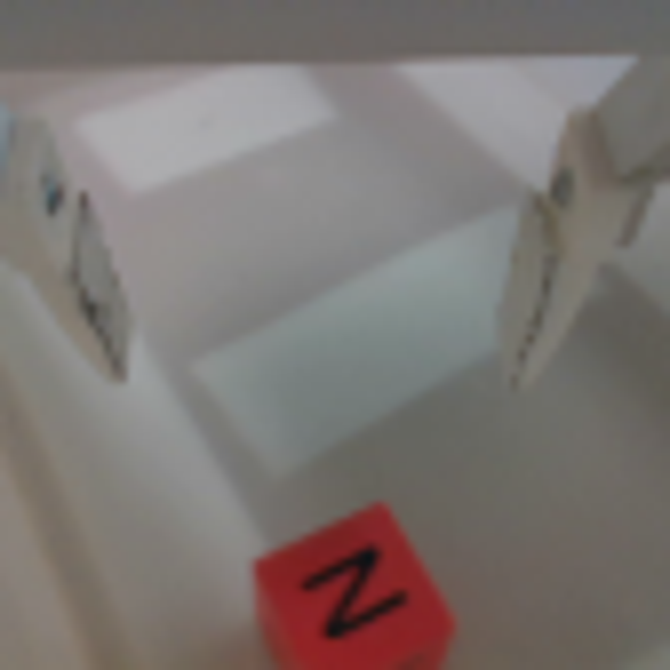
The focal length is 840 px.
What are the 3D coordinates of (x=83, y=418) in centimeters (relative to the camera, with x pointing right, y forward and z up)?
(-8.0, 25.9, -2.5)

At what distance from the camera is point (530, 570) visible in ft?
0.762

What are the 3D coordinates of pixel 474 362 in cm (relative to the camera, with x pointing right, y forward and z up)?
(4.3, 27.2, -0.9)

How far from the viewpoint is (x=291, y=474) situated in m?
0.248

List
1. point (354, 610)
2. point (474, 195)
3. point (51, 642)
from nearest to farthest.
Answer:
point (354, 610) < point (51, 642) < point (474, 195)

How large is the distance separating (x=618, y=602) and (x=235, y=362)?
0.133 meters

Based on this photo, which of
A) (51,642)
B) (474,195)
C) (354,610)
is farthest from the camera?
(474,195)

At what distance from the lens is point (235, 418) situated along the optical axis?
0.260 meters

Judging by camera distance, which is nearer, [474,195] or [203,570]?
[203,570]

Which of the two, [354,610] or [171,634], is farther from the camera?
[171,634]

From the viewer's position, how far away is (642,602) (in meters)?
0.228

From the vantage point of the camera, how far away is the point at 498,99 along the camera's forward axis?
0.351 metres

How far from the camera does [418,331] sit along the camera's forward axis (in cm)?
27.9

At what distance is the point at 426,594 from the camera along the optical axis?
0.635ft

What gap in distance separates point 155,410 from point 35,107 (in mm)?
155

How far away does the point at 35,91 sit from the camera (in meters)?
0.347

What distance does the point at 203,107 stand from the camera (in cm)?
34.5

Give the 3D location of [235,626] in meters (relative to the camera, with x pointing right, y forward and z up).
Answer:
(-0.028, 0.223, -0.077)

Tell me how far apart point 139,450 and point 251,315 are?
60mm

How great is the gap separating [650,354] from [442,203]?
0.093 meters

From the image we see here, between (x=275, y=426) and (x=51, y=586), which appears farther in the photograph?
(x=275, y=426)

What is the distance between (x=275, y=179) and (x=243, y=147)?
2.2 centimetres
